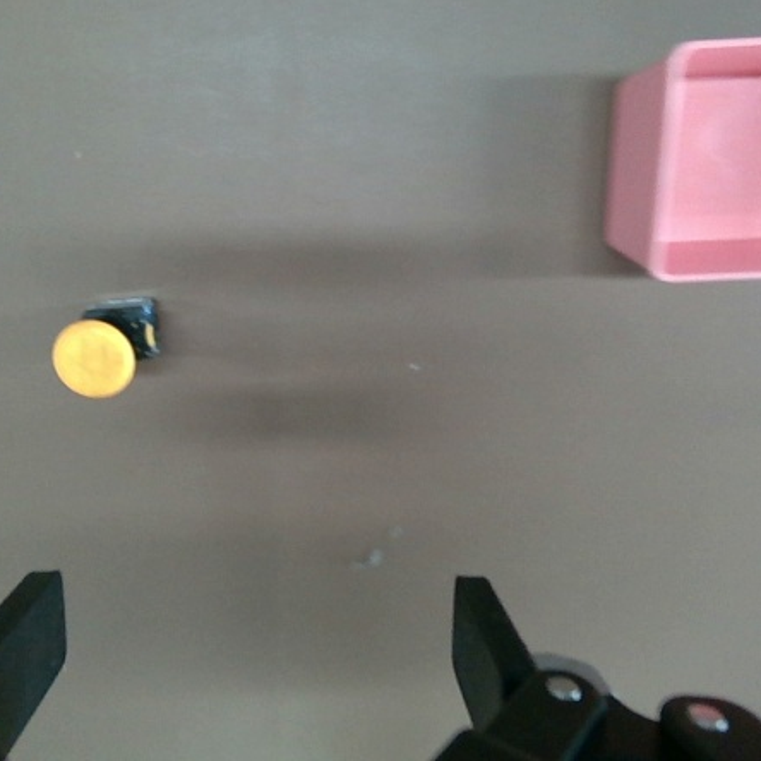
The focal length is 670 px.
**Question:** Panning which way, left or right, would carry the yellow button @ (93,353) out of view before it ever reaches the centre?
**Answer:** right

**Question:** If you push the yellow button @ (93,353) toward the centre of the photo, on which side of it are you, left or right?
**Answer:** left

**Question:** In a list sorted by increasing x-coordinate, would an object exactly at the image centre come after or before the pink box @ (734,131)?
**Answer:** before

